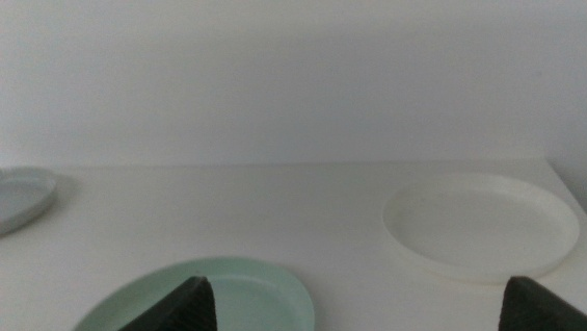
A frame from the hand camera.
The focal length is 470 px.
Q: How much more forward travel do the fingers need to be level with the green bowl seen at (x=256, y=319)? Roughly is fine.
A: 0.22m
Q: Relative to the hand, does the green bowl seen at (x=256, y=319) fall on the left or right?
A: Left
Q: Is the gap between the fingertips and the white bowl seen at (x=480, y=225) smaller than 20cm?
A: No
